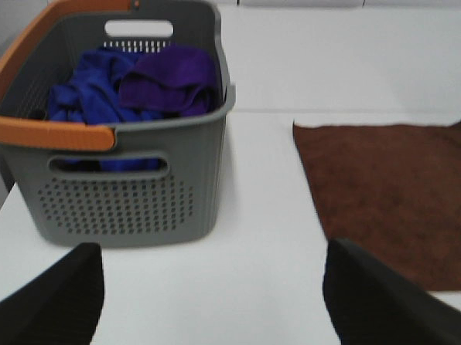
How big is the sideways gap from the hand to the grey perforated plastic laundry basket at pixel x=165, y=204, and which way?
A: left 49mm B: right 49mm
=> A
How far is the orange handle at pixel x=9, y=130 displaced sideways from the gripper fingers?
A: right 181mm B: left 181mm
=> B
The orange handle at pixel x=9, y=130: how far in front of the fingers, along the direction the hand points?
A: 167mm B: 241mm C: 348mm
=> B
